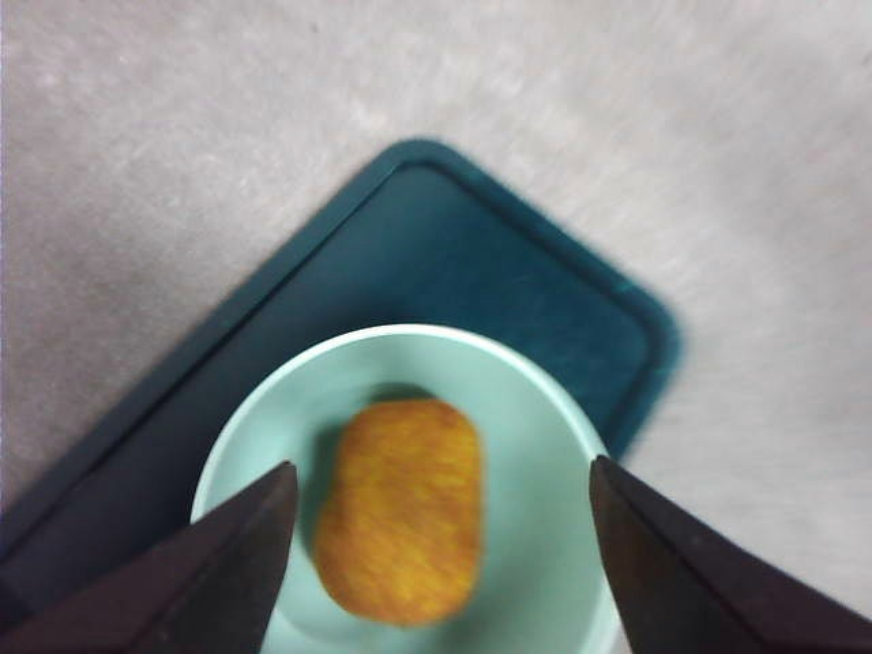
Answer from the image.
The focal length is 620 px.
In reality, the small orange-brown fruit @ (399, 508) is 5 cm wide.
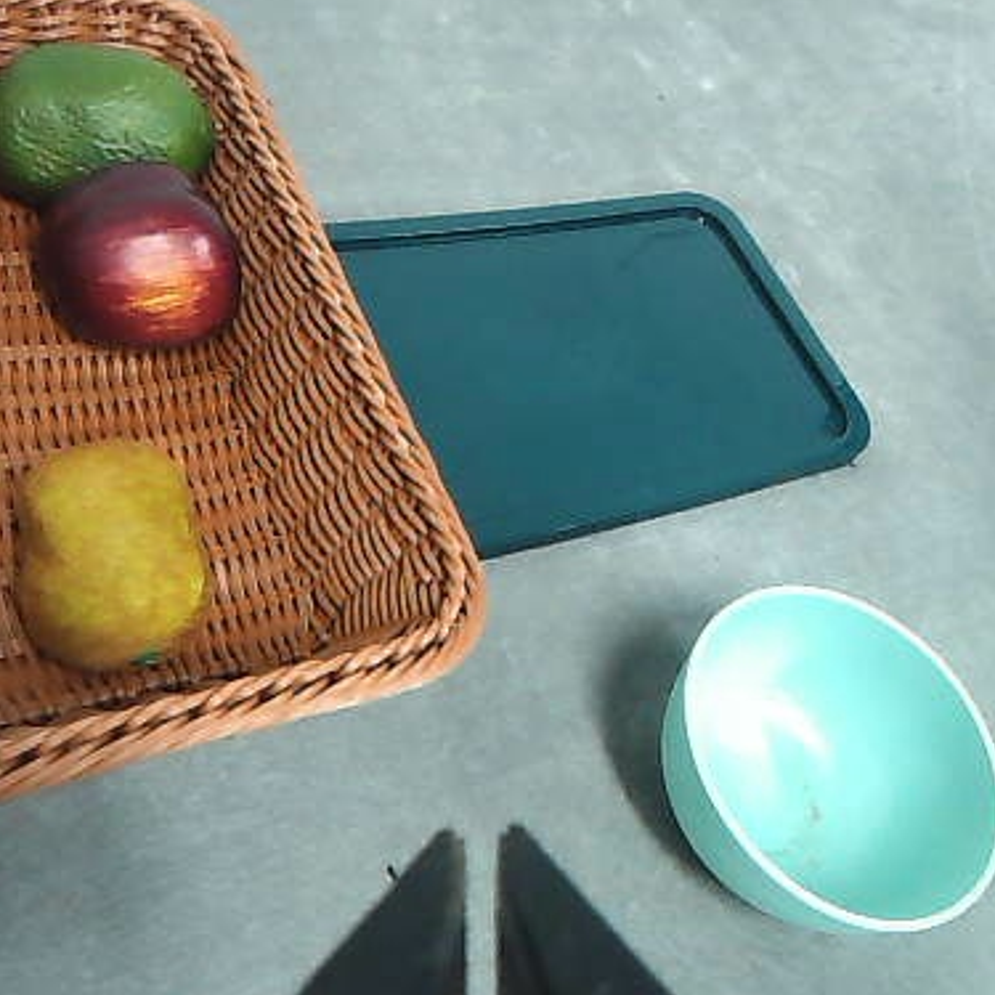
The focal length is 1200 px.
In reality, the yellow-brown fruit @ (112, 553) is 5 cm wide.
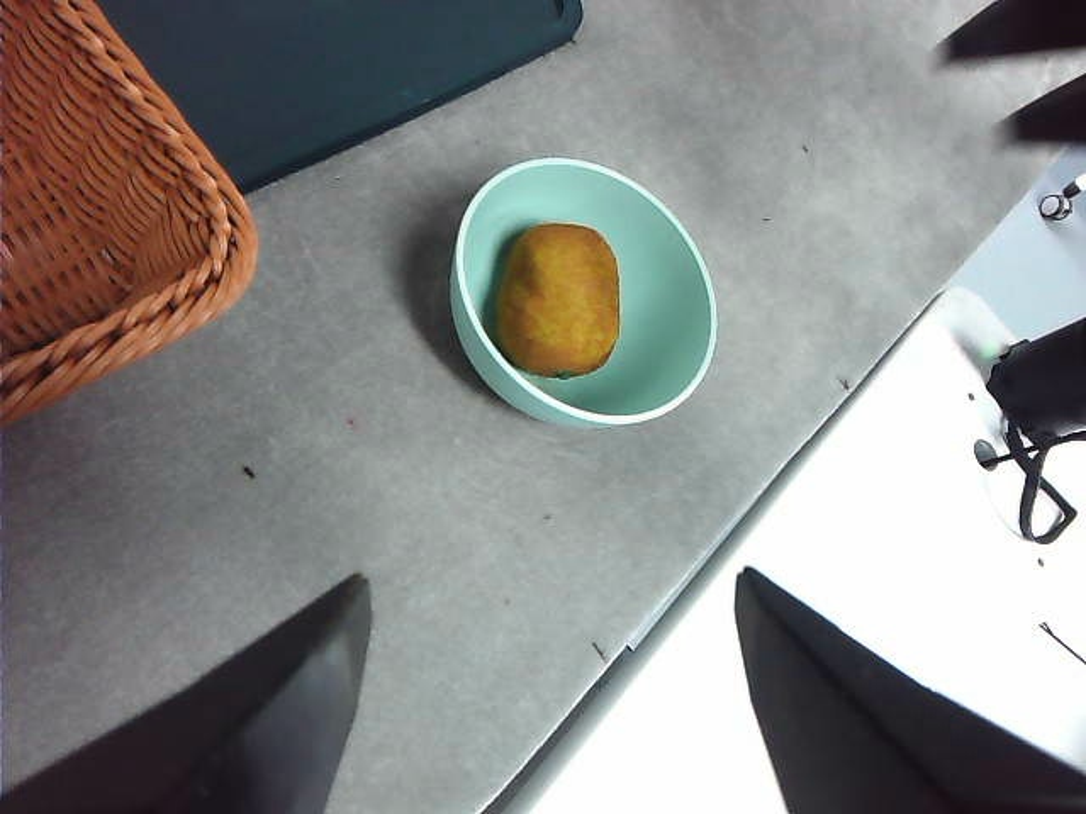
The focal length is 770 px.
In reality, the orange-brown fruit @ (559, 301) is 5 cm wide.
